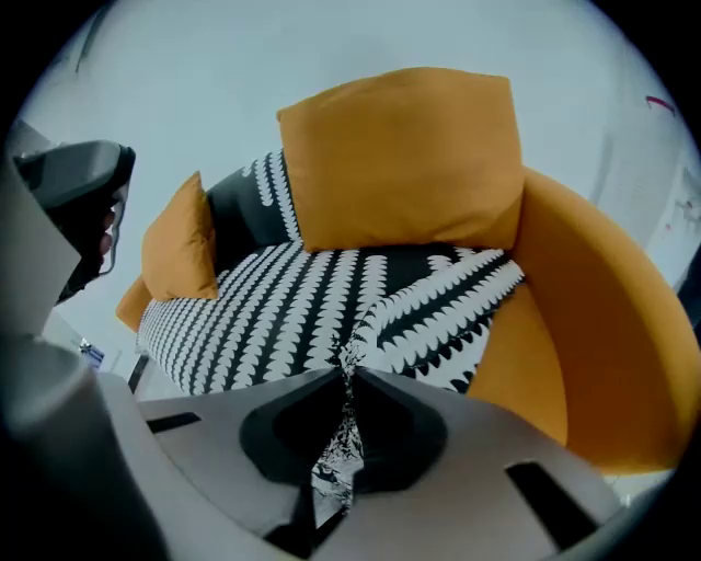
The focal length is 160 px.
distance from camera to the surface at (411,194)?
A. 0.702 metres B. 0.320 metres
Answer: B
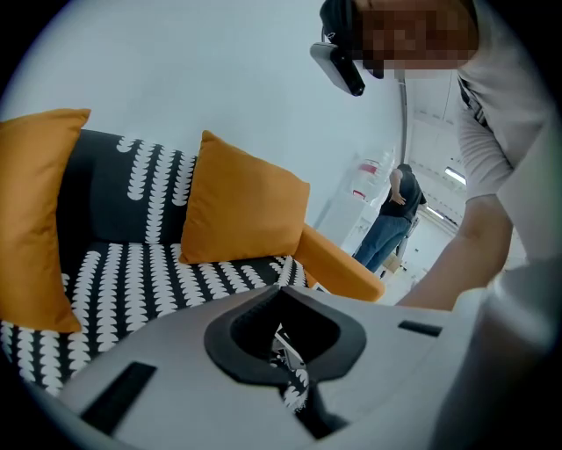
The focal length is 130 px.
distance from camera to the surface at (267,128)?
A. 0.337 metres B. 0.553 metres C. 0.125 metres D. 0.205 metres
Answer: B
